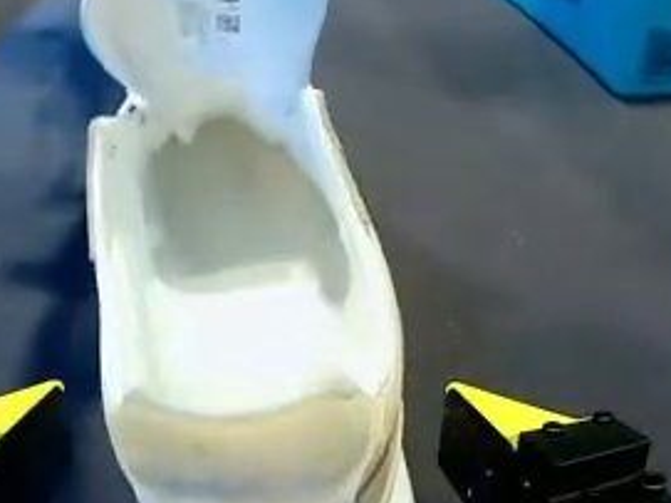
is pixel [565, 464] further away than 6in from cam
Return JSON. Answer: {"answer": false}
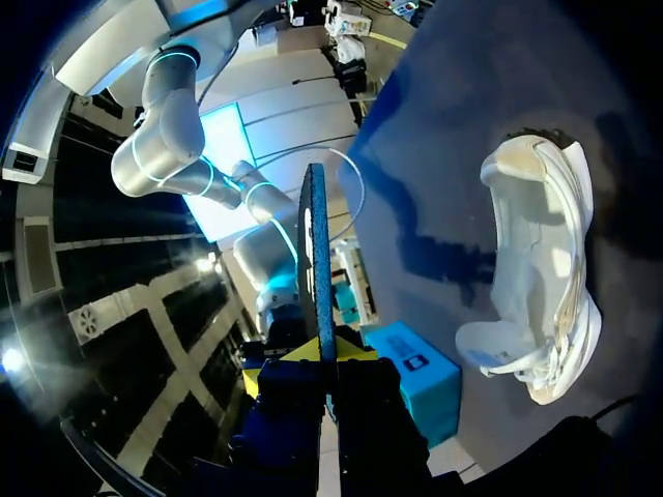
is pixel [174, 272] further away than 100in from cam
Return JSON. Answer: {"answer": true}
